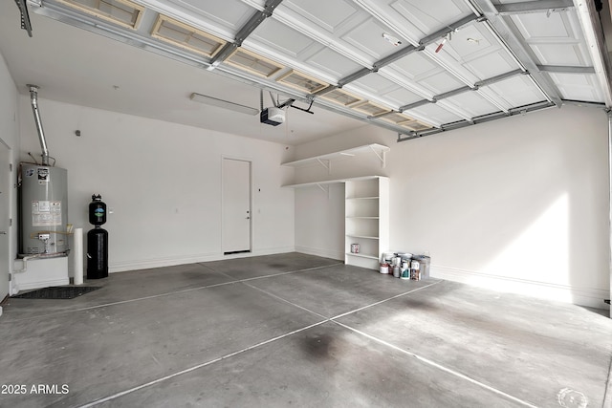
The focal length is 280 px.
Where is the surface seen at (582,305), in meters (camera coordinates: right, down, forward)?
(3.75, 1.37, 3.76)

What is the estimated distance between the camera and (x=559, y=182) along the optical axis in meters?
3.96

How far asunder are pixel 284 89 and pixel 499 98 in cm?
299

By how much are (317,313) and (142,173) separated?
492 centimetres

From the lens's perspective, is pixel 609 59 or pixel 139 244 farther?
pixel 139 244

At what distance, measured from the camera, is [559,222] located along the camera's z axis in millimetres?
3955

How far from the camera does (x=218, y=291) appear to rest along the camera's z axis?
4340mm

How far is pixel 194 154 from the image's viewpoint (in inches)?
263

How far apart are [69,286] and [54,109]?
321 centimetres

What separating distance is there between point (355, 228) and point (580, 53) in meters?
4.79

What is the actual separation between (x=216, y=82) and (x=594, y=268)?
231 inches

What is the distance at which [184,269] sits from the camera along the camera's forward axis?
231 inches

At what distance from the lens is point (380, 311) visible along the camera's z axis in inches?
138

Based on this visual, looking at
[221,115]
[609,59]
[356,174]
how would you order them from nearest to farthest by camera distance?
[609,59]
[221,115]
[356,174]

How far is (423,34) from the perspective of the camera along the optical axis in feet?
8.25

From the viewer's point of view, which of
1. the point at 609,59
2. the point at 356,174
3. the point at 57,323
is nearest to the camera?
the point at 609,59

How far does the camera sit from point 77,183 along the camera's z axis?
5.33 meters

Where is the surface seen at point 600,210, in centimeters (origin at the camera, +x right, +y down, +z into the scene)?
(389, 9, 367)

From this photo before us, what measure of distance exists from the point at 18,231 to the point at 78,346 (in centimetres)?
323

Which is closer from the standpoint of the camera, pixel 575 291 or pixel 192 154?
pixel 575 291

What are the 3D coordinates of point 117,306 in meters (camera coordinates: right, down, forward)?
(-2.50, 1.36, 3.67)

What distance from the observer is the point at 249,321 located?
3.21 metres

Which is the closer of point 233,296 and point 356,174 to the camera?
point 233,296
